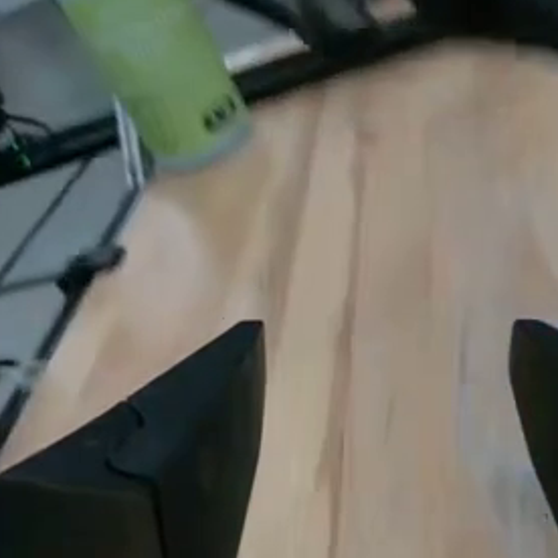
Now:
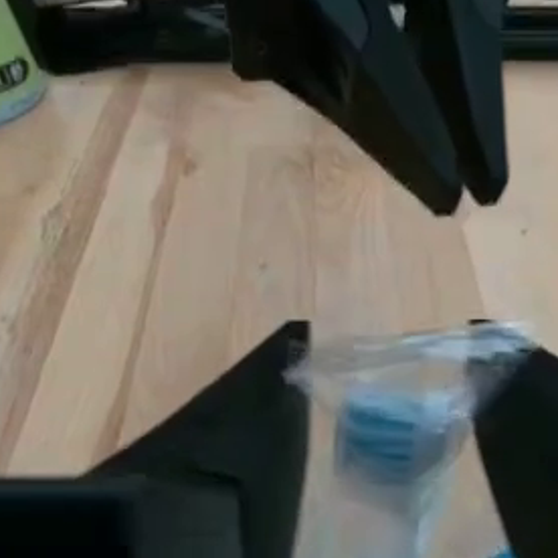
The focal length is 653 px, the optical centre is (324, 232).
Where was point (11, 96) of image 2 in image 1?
[226, 131]
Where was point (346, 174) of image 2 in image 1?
[511, 106]
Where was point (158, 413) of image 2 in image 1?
[381, 305]
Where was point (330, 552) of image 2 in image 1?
hidden
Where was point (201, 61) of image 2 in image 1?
[369, 63]
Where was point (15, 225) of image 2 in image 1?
[248, 213]
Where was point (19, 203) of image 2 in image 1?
[248, 198]
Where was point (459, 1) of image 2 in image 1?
moved
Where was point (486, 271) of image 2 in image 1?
out of view
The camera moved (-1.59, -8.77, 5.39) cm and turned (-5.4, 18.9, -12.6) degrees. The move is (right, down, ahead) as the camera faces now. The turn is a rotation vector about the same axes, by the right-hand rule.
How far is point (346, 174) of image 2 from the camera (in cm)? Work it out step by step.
Same point in image 1: (511, 106)
Lens distortion: small
Corrected for the turn = (511, 106) rotated by (5.4, -18.9, 12.6) degrees = (323, 68)
Parallax in y = 68 - 174 = -106 px
Pixels from centre = 68 - 232 = -164 px
Depth = (focal length * move down - pixels from centre * move ahead) / parallax = (653 * (-8.77) - (-164) * 5.39) / (-106) = (-5726.81 - (-883.96)) / (-106) = -4842.85 / (-106) = 45.7 cm
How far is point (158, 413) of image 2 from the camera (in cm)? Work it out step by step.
Same point in image 1: (381, 305)
Lens distortion: small
Corrected for the turn = (381, 305) rotated by (5.4, -18.9, 12.6) degrees = (153, 231)
Parallax in y = 231 - 413 = -182 px
Pixels from centre = 231 - 232 = -1 px
Depth = (focal length * move down - pixels from centre * move ahead) / parallax = (653 * (-8.77) - (-1) * 5.39) / (-182) = (-5726.81 - (-5.39)) / (-182) = -5721.42 / (-182) = 31.4 cm
